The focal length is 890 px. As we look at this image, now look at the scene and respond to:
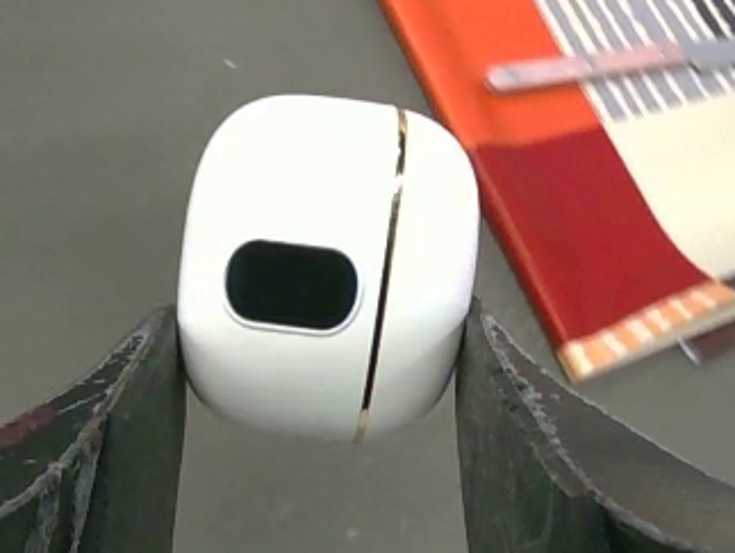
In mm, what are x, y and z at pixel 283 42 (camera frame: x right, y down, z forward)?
(-37, -103, 386)

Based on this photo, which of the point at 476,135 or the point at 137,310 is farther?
the point at 476,135

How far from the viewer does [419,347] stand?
5.26 inches

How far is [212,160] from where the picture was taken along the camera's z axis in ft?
0.42

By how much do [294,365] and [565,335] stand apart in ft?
0.79

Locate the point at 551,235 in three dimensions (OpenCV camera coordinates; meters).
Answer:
(0.078, -0.018, 0.378)

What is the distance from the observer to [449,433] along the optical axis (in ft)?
1.10

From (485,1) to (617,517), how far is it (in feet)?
1.28

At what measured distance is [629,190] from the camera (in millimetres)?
405

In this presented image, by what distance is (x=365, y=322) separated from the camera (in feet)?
0.43

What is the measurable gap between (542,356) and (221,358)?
0.815 ft

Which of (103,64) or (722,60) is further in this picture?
(722,60)

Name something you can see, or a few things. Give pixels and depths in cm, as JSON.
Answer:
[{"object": "charging case", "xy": [326, 256], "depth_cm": 12.7}]

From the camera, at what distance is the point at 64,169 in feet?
1.09

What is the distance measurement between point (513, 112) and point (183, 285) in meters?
0.30

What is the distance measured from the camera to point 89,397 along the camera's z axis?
0.343 feet

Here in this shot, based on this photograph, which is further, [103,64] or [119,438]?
[103,64]

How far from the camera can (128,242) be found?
1.080 ft
